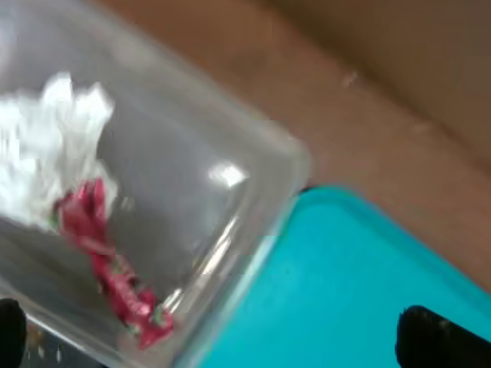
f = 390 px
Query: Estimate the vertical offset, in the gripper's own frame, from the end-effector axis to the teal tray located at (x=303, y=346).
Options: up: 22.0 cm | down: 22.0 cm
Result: down: 22.0 cm
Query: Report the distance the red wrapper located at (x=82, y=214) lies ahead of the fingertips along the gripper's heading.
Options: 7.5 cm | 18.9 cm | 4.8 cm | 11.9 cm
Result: 18.9 cm
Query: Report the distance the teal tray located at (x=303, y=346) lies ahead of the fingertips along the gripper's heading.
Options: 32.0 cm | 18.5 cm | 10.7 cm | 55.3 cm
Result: 18.5 cm
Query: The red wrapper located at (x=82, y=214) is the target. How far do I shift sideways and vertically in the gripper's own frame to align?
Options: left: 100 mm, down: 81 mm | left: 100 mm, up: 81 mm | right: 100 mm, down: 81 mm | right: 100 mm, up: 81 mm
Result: left: 100 mm, down: 81 mm
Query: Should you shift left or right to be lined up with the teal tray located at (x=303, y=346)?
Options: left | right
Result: right
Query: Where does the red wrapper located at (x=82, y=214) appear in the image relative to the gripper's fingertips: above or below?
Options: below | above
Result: above
